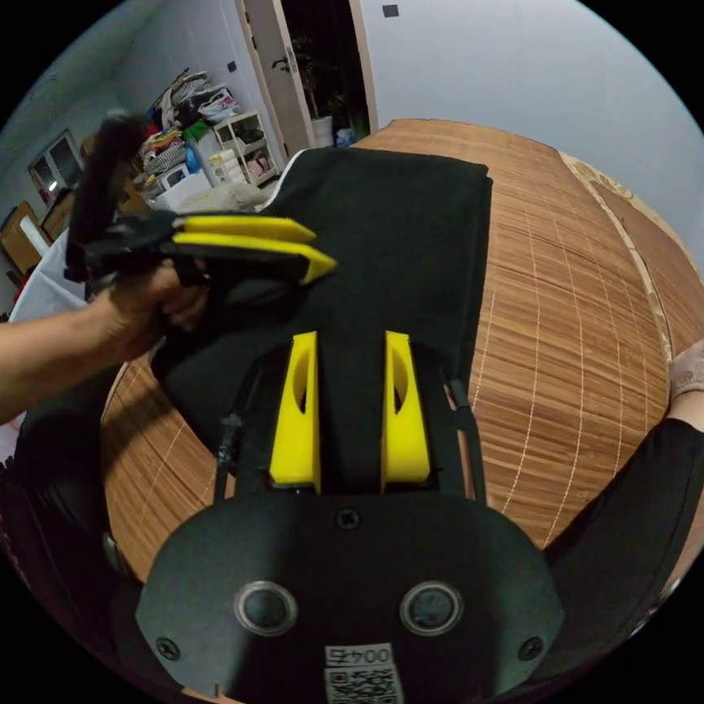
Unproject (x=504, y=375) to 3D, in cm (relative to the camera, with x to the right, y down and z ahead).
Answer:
(16.6, 2.7, 21.5)

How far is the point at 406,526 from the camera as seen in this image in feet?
0.146

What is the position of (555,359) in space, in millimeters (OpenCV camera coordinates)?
(245, 11, 209)

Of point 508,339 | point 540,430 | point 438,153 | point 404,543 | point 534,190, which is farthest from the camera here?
point 438,153

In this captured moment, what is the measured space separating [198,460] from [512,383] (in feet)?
1.203

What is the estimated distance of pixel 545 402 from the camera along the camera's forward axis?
0.629 feet

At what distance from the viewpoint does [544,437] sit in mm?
177

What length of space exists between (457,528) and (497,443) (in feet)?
0.628

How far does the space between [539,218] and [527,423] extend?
42.8 centimetres

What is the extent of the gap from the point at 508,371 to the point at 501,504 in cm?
13.9

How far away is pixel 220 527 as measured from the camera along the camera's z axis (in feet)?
0.135

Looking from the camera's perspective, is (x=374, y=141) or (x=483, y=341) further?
(x=374, y=141)

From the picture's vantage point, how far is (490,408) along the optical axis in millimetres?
203

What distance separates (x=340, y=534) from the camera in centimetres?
4.3

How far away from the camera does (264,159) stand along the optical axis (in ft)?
6.542

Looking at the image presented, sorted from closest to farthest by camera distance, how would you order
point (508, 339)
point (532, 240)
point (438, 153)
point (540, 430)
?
point (540, 430)
point (508, 339)
point (532, 240)
point (438, 153)

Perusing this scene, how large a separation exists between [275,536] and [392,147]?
94.0cm

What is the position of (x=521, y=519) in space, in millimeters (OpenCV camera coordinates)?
(164, 165, 149)

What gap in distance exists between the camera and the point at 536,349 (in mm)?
220

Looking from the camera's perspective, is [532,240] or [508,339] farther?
[532,240]

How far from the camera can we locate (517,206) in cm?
35.2

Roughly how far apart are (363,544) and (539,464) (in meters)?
0.235

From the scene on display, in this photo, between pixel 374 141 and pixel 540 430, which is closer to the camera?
pixel 540 430
